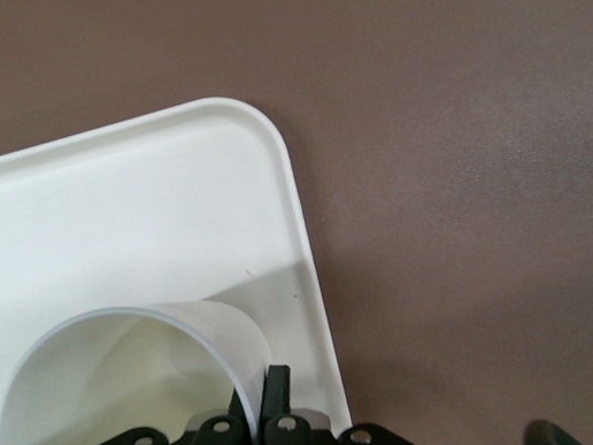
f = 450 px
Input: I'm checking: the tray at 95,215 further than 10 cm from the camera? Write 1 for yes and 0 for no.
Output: 1
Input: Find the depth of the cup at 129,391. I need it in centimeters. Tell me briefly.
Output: 18.8 cm or so.
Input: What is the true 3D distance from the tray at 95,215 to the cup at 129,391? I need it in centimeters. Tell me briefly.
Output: Approximately 8.2 cm.
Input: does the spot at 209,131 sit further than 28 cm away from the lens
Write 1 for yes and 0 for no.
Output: 0
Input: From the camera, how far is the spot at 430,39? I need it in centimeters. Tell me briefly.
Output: Around 19.8 cm.
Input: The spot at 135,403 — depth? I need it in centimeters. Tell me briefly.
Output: 18.8 cm.
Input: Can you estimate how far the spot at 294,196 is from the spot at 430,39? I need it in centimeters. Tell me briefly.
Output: Roughly 9.2 cm in a straight line.
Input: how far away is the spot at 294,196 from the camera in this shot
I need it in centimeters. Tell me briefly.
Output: It's roughly 19.4 cm from the lens.
